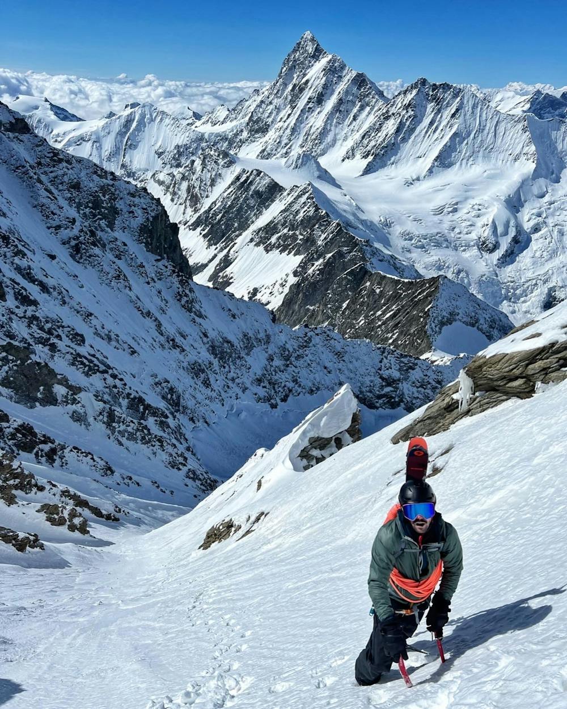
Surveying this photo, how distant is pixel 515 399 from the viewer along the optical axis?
59.0ft

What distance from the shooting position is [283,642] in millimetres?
9734

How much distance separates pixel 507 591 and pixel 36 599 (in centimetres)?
1455

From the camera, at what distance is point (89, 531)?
3747 cm

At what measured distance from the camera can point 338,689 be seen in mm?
7168

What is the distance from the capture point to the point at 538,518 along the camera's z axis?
9617 millimetres

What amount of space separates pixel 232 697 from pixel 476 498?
6.26m

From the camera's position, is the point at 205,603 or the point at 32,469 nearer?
the point at 205,603

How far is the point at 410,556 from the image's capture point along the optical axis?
6.59 meters

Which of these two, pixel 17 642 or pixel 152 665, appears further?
pixel 17 642

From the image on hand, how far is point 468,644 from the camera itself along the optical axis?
22.2ft

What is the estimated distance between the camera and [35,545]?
26.3 metres

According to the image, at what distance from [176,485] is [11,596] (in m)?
44.2

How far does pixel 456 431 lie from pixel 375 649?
1196cm

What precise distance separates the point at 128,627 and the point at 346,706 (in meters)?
8.67

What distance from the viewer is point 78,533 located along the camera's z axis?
115ft

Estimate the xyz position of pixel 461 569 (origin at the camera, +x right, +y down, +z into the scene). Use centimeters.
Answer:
(189, 229, 676)

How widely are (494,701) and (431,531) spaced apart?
1679 millimetres

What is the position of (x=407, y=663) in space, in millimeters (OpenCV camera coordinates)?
(1425, 3552, 7305)

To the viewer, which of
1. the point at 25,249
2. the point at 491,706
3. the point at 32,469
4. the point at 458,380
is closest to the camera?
the point at 491,706

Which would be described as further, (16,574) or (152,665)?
(16,574)

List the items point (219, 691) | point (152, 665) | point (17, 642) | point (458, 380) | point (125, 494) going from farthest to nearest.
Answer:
1. point (125, 494)
2. point (458, 380)
3. point (17, 642)
4. point (152, 665)
5. point (219, 691)

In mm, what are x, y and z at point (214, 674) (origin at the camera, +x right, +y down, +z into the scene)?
(-1000, 4607, 9141)
